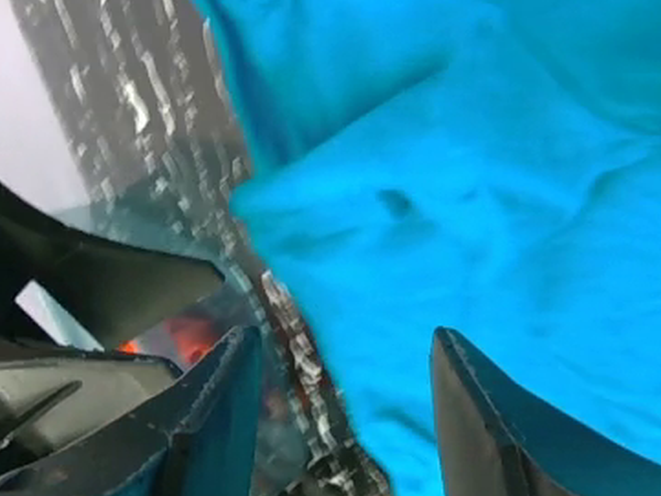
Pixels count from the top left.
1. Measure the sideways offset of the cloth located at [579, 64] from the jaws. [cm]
right 5.9 cm
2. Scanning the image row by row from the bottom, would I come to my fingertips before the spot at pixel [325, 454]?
no
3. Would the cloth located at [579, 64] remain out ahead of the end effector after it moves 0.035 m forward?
yes
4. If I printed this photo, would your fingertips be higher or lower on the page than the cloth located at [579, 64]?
lower
